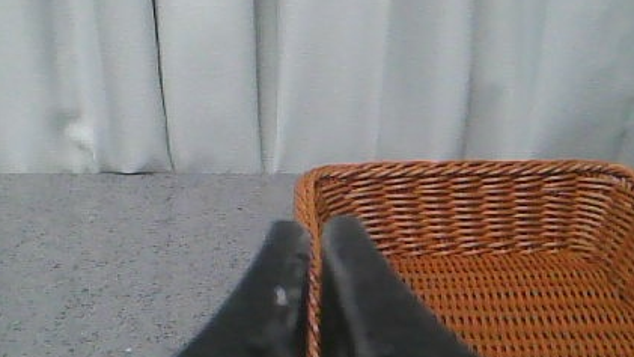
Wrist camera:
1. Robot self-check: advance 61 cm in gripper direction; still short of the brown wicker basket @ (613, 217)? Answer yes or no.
no
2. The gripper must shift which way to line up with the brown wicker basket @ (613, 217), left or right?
right
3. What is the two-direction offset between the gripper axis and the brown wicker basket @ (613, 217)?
right 21.1 cm; down 18.4 cm
